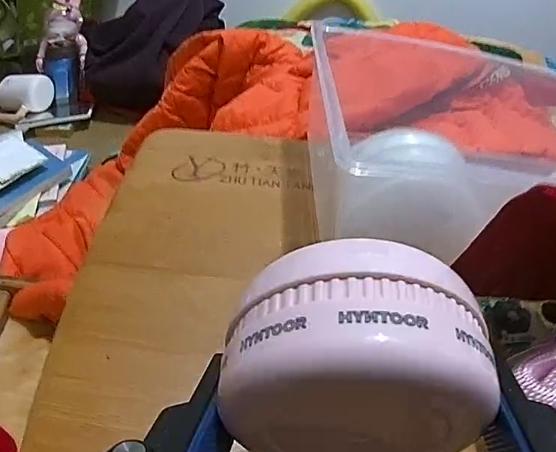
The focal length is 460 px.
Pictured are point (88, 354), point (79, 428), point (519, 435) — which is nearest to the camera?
point (519, 435)

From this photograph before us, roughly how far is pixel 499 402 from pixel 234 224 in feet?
0.56

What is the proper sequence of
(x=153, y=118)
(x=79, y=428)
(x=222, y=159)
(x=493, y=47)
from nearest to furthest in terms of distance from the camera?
(x=79, y=428) < (x=222, y=159) < (x=153, y=118) < (x=493, y=47)

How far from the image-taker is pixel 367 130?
30.1cm

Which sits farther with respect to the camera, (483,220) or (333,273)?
(483,220)

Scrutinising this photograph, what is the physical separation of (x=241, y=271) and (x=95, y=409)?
0.09m

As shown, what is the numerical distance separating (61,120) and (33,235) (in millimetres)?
569

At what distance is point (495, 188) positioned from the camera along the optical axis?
0.14m

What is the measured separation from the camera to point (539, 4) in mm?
1498

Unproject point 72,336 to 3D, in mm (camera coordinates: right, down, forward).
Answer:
(-88, 44, 176)

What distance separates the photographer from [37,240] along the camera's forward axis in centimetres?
39.6

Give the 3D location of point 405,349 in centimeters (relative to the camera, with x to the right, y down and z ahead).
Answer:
(2.1, 2.1, 7.4)

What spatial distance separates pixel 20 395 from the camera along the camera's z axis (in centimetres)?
28.1

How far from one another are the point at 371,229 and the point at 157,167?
0.15 m

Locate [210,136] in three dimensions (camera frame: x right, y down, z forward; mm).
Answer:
(-45, -58, 295)

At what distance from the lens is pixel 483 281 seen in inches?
6.42

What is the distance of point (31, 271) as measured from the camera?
36.7cm

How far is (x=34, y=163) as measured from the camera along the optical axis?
0.64 meters

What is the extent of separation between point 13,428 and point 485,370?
0.30 m

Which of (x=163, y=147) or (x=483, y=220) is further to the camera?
(x=163, y=147)

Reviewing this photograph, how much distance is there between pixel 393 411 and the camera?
0.08m

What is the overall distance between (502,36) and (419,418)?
1.95 meters
